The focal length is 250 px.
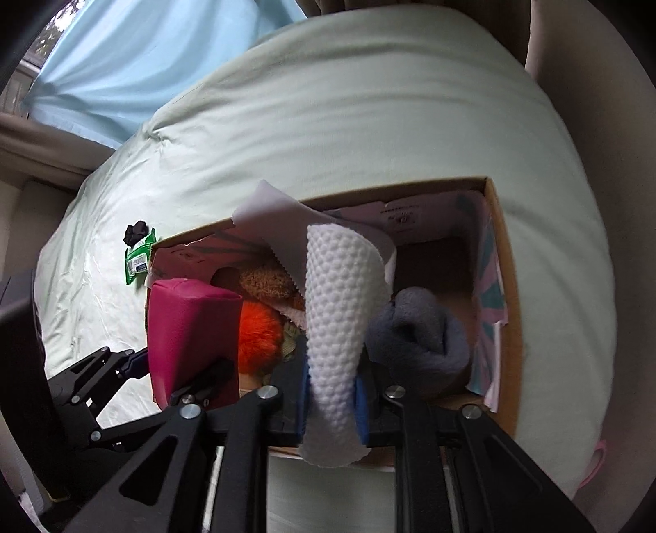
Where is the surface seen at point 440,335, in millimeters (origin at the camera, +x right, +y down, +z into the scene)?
(75, 38, 152)

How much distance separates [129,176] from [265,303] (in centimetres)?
69.0

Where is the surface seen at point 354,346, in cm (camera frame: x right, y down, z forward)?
(1.0, 2.5, 9.1)

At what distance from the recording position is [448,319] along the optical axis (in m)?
0.163

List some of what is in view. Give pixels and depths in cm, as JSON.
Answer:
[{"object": "brown plush", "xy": [267, 281], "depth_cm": 22.9}, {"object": "orange puff", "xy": [260, 335], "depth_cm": 21.6}, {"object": "grey sock", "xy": [422, 332], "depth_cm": 14.8}, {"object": "white cloth", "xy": [340, 311], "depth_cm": 9.3}]

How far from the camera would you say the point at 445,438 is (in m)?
0.060

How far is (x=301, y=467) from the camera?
239 mm

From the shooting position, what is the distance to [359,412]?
74 millimetres

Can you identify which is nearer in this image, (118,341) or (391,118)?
(391,118)

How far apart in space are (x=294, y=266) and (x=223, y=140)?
326 mm

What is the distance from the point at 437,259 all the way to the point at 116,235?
2.395ft

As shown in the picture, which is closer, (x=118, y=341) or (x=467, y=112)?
(x=467, y=112)

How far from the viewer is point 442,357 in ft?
0.483

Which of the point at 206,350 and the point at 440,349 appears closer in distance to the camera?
the point at 206,350

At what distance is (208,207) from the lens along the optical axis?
356mm

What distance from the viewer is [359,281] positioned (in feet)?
0.312

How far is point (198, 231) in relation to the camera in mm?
209

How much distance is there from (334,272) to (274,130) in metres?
0.335
